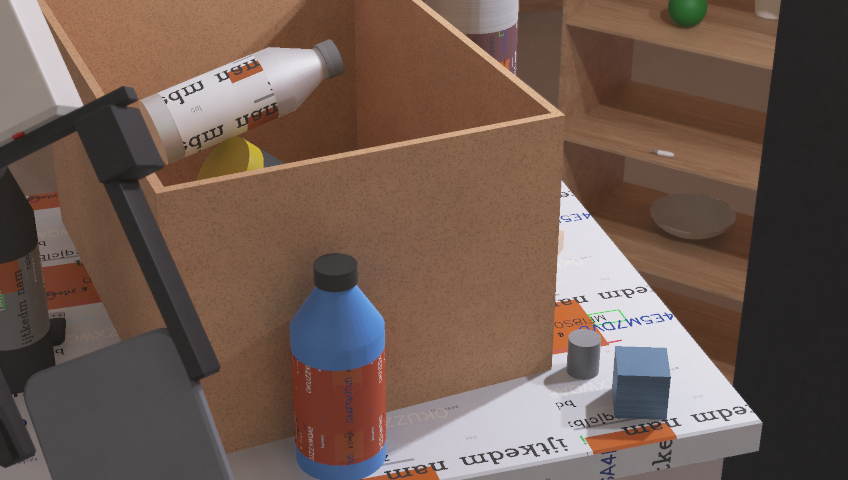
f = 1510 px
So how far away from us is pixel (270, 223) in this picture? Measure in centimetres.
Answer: 102.1 centimeters
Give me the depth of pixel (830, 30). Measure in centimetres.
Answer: 151.2 centimeters
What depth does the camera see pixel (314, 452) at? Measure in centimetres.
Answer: 105.9 centimeters
